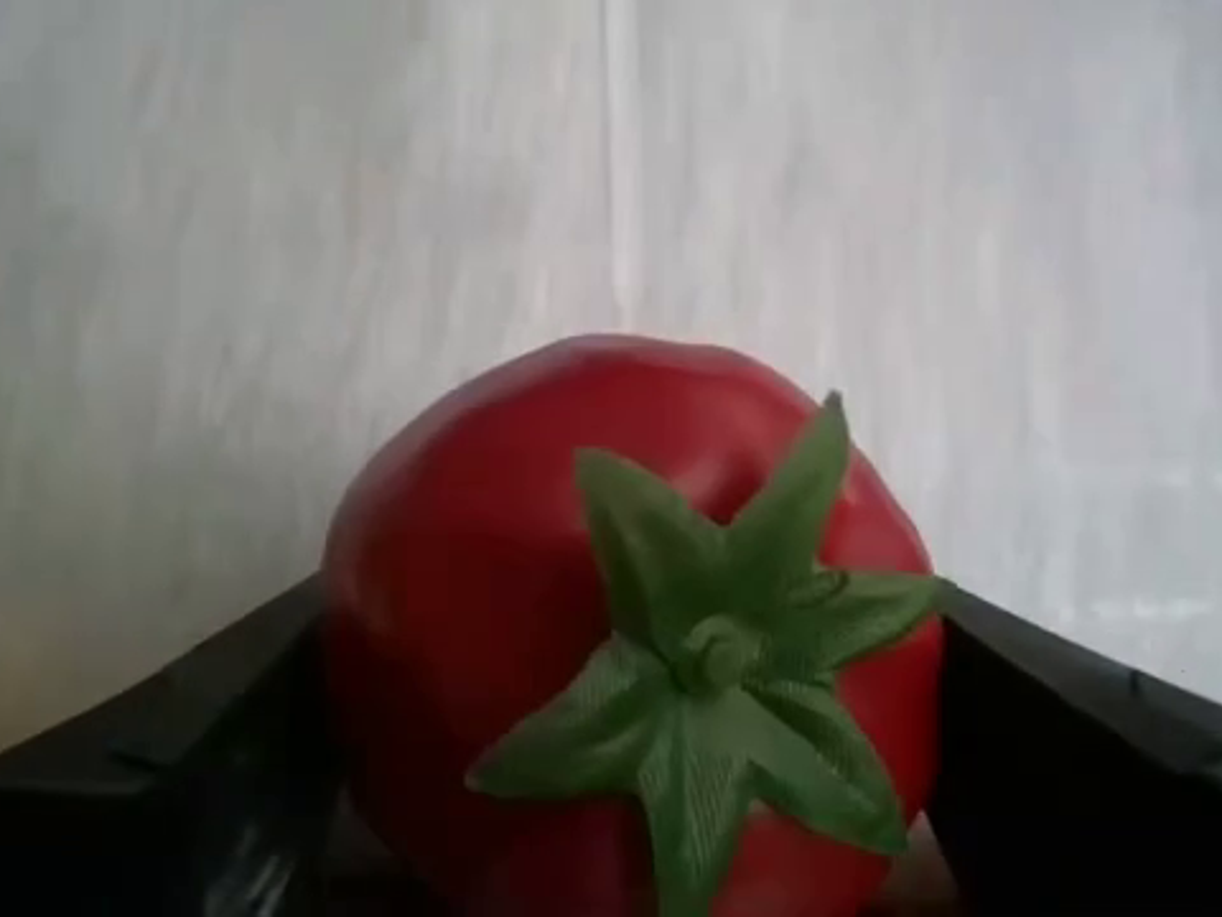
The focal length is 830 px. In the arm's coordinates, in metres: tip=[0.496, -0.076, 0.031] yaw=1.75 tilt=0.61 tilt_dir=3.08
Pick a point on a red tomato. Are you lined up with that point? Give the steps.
Red tomato: pixel (637, 640)
Going straight down, the gripper lands at: (616, 605)
Offset right in the picture ≈ -0.008 m (measured parallel to the ground, though from here the point appears right of the landing spot)
Offset up in the picture ≈ -0.006 m
Picture right, in the arm's axes = (cos(yaw), sin(yaw)) = (cos(1.75), sin(1.75)) = (-0.178, 0.984)
Picture up, in the arm's axes = (-sin(yaw), cos(yaw)) = (-0.984, -0.178)
Move = offset right × picture right + offset up × picture up = -0.008 × (-0.178, 0.984) + (-0.006) × (-0.984, -0.178) = (0.007, -0.007) m
Target = tip + move = (0.496, -0.076) + (0.007, -0.007) = (0.503, -0.083) m
Distance to move = √(0.007² + (-0.007)²) = 0.010 m
Lined up (within 0.02 m)? 0.010 < 0.02, so yes
